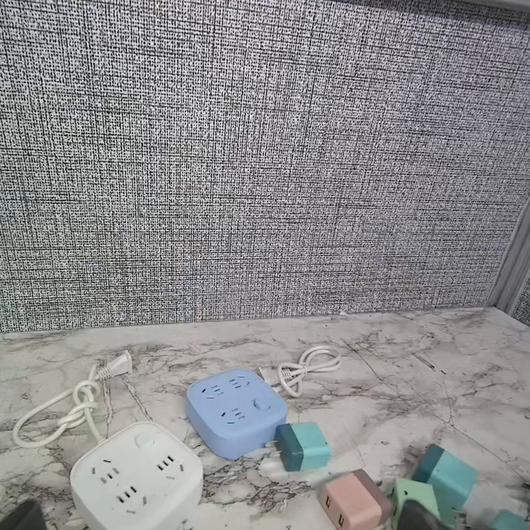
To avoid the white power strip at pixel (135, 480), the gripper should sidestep right.
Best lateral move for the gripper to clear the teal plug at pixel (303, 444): left.
